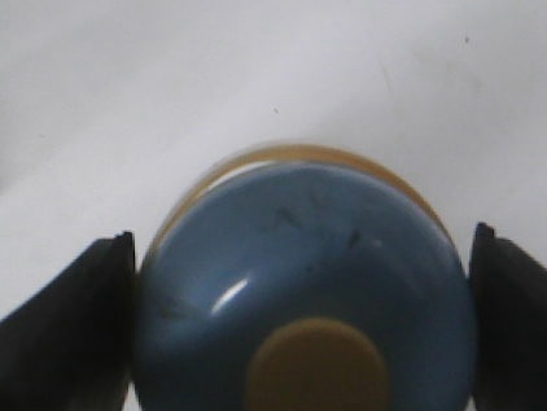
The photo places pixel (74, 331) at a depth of nine centimetres.
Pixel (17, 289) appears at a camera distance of twenty-three centimetres.
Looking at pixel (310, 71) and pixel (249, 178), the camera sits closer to pixel (249, 178).
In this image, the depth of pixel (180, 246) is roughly ten centimetres.
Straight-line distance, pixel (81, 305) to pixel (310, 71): sixteen centimetres.
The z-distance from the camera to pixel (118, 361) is eleven centimetres.
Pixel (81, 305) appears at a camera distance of nine centimetres.
